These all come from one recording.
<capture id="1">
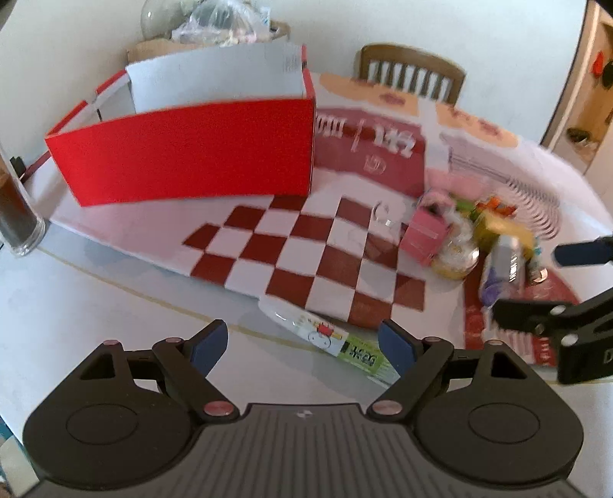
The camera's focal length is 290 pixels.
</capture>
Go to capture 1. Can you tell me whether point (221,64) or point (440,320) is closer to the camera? Pretty sure it's point (440,320).
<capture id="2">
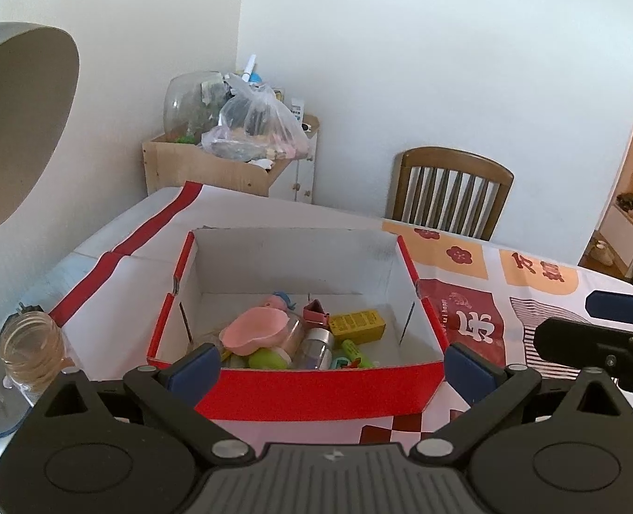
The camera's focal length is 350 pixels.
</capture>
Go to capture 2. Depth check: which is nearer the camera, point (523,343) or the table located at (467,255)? point (523,343)
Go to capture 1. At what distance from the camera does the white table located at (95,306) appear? 19.6 cm, roughly.
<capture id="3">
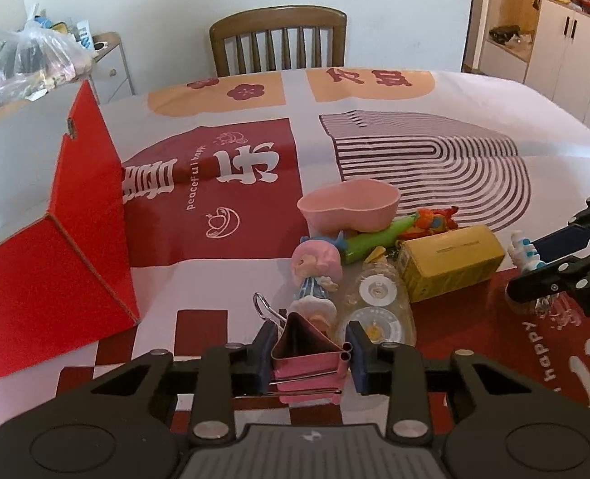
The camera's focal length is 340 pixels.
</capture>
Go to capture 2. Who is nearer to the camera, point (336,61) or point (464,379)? It's point (464,379).
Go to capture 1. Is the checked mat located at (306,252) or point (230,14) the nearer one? The checked mat located at (306,252) is in front.
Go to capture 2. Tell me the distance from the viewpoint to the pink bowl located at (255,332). Roughly 36.7 cm from the viewpoint.
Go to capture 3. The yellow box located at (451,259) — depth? 19.4 cm from the camera.
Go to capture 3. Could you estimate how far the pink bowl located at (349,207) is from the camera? It's about 24.5 cm away.
